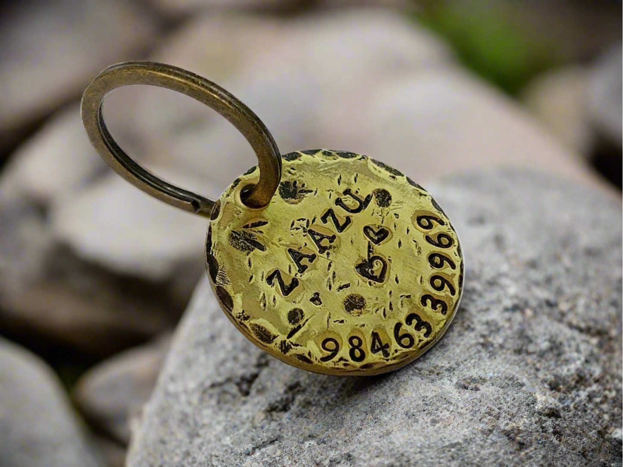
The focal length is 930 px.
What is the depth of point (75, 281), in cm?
17.3
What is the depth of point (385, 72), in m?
0.217
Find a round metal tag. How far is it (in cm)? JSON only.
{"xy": [336, 265], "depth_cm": 10.8}
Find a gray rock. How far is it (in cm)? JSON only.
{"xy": [120, 388], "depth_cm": 16.7}
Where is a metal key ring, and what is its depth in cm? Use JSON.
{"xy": [197, 93], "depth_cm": 10.3}
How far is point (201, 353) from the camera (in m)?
0.125
